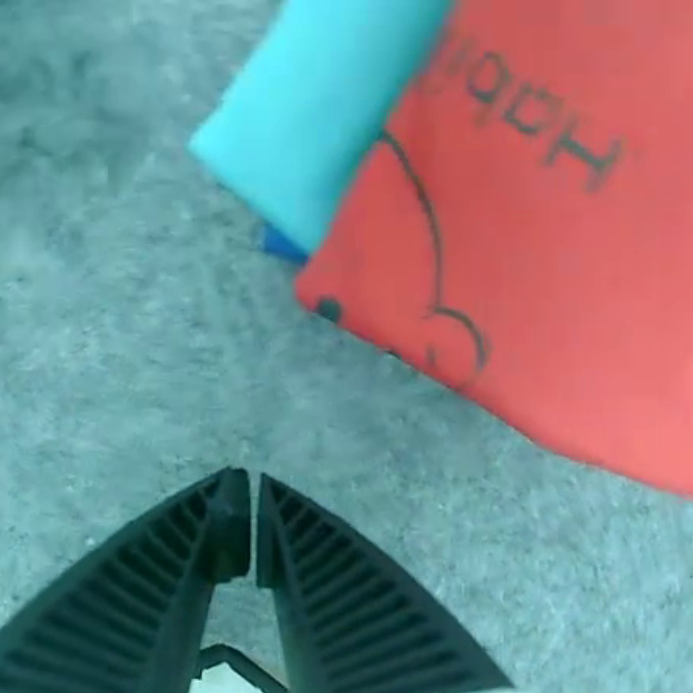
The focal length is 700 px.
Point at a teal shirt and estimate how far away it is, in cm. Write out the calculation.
Position in the image: (323, 94)
Edges: (249, 56), (377, 131)
Span in the image = sqrt((377 - 249)^2 + (131 - 56)^2) = 148 px
Actual span: about 4.3 cm
Depth = focal length * actual span / span in the image = 700 * 4.3 / 148 = 20.3 cm
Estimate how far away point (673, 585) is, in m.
0.270
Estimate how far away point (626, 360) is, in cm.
19.7
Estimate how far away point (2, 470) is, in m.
0.251
